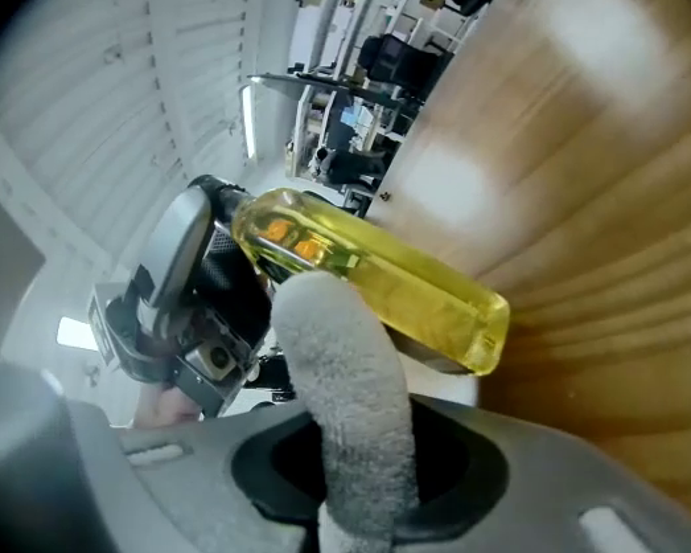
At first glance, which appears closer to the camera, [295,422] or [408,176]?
[295,422]

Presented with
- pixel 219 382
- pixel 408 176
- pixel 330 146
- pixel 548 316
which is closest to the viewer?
pixel 548 316

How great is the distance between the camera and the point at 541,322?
0.216ft

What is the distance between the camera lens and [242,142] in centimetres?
327.4

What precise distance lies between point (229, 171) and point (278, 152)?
1182mm

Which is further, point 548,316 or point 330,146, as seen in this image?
point 330,146

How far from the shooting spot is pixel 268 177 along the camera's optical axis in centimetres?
371.6

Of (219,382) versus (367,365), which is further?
(219,382)

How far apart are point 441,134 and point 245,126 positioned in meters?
3.511

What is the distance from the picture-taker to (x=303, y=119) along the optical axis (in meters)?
2.924

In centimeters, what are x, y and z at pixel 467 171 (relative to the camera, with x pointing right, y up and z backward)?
(10.9, 10.0, -15.3)

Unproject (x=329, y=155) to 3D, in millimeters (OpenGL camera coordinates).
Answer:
(-205, 1358, -2092)

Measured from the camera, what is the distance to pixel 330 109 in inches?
100.04

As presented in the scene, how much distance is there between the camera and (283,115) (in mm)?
3334

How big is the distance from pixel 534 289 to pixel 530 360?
0.119ft

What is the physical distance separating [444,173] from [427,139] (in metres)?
0.129

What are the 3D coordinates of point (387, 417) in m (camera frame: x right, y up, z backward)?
(0.014, -0.052, -0.062)

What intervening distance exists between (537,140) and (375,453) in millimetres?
193

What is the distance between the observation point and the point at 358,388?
0.205ft

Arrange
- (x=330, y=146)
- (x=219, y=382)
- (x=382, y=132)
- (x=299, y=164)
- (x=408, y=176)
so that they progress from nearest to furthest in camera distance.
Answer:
1. (x=219, y=382)
2. (x=408, y=176)
3. (x=382, y=132)
4. (x=330, y=146)
5. (x=299, y=164)

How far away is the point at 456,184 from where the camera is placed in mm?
167

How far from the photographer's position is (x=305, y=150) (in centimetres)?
366.4

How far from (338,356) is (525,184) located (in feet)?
0.470
